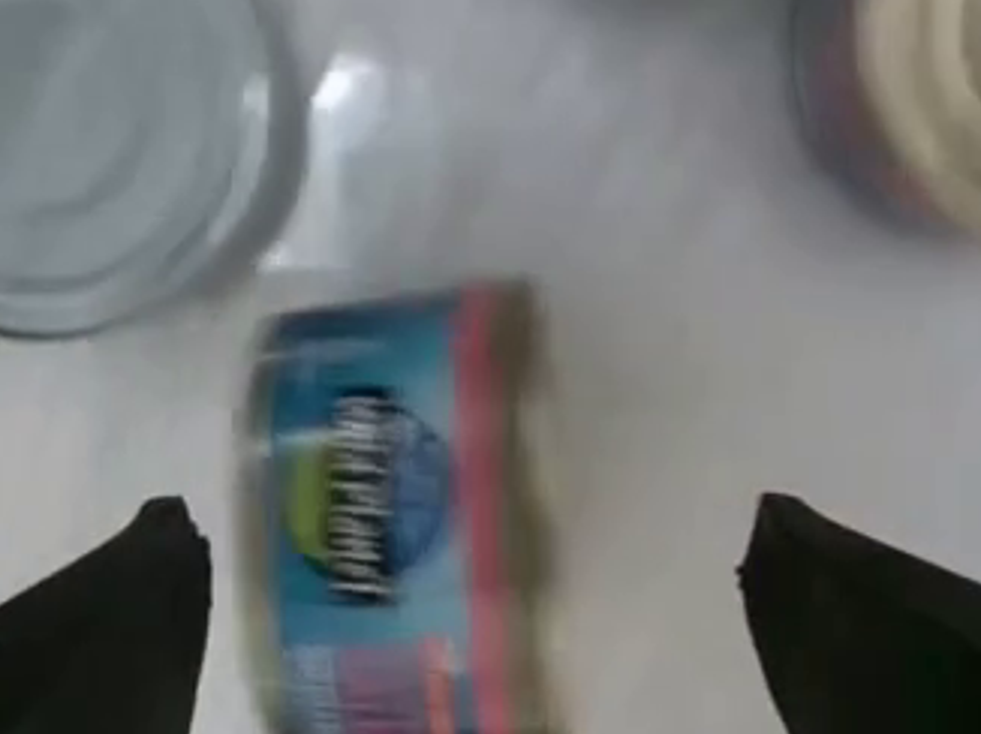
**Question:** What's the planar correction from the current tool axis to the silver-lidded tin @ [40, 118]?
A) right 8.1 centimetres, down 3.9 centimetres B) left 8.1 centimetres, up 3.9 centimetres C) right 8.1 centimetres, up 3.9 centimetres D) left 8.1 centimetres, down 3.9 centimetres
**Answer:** B)

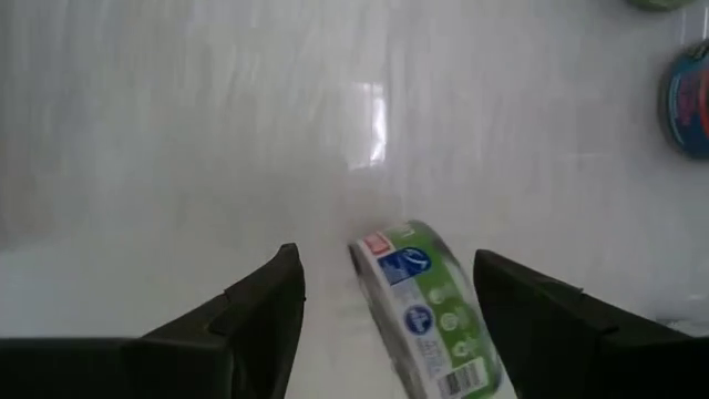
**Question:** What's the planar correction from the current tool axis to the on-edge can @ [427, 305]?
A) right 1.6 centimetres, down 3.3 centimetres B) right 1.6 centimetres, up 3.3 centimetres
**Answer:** A)

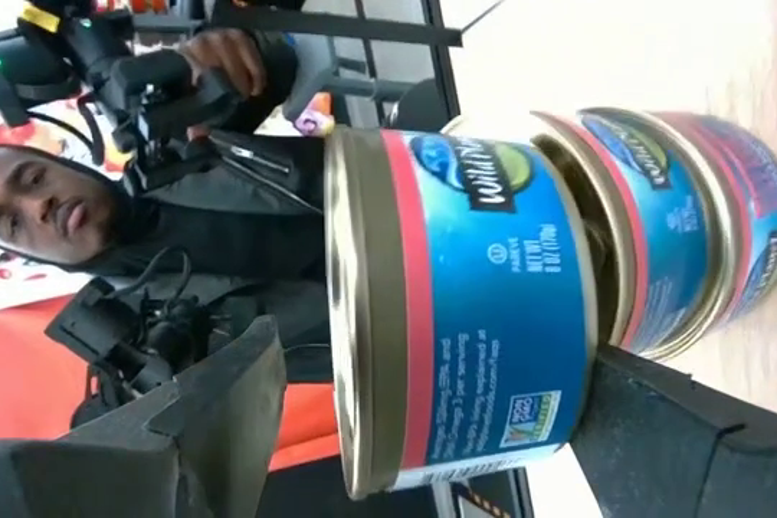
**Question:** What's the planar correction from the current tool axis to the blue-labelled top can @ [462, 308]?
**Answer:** Right 0.5 centimetres, up 2.0 centimetres.

